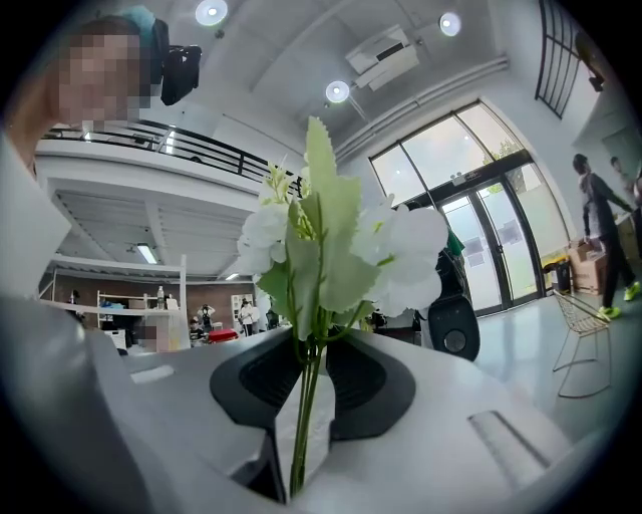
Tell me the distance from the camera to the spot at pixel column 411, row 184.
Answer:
2.98 metres from the camera.
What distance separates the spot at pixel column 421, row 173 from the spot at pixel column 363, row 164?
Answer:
They're about 1.54 metres apart.
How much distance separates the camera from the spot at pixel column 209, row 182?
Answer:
The depth is 1.54 metres.
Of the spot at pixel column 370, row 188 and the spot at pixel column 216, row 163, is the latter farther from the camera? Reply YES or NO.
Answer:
NO
